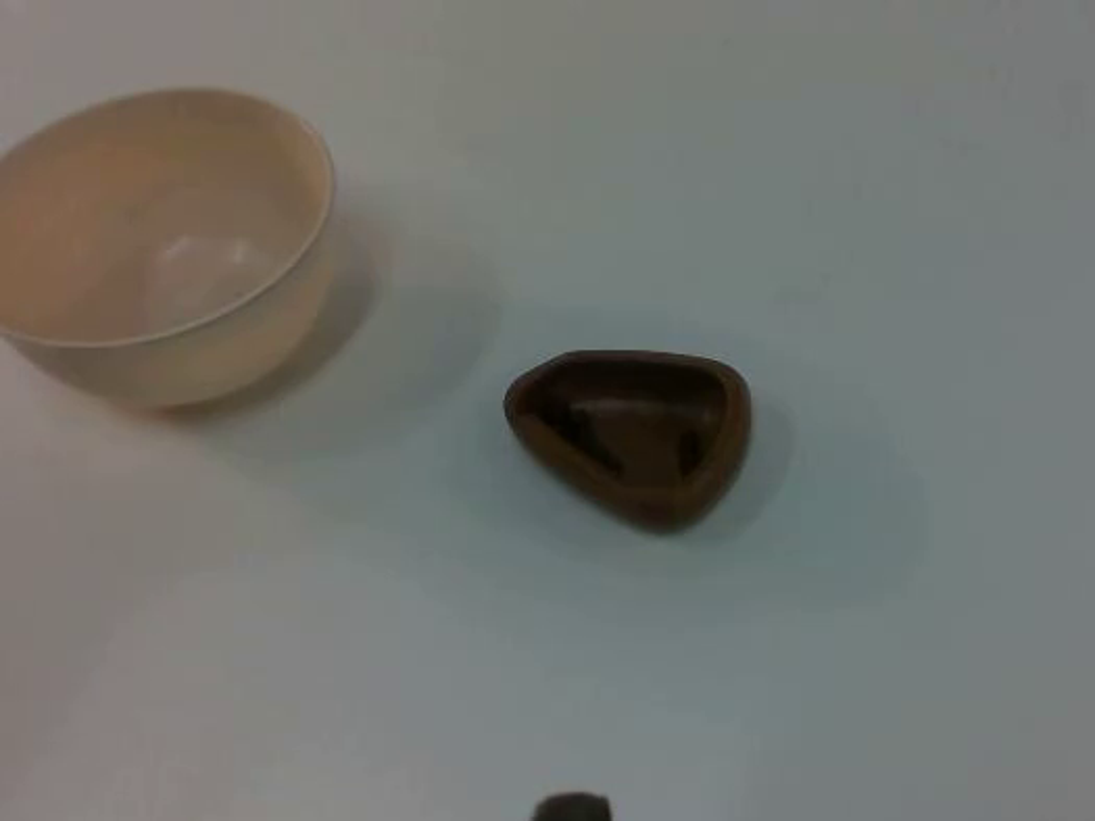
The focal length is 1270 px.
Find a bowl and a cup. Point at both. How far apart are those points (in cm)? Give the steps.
Bowl: pixel (165, 240), depth: about 55.0 cm
Cup: pixel (633, 432), depth: about 49.0 cm
Gap across the image: about 22.0 cm
Depth gap = 55.0 - 49.0 = 6.0 cm
Straight-line distance = sqrt(gap across the image^2 + depth gap^2) = sqrt(22.0^2 + 6.0^2) = 22.8 cm
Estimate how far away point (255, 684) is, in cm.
43.7
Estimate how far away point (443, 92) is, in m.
0.627
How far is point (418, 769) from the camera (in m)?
0.415
